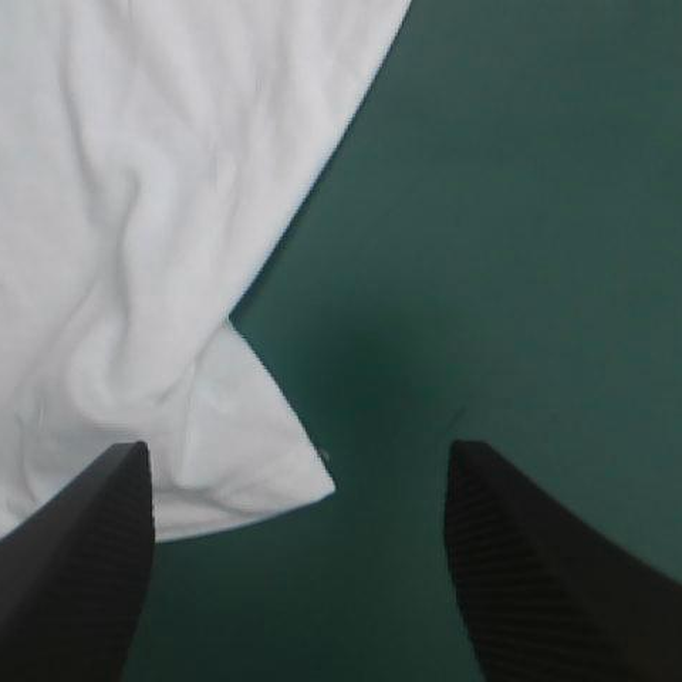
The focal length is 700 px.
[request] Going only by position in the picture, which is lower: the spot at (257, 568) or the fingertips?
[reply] the spot at (257, 568)
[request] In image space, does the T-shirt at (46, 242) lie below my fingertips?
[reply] no
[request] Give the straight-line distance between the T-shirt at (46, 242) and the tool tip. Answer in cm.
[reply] 21.0
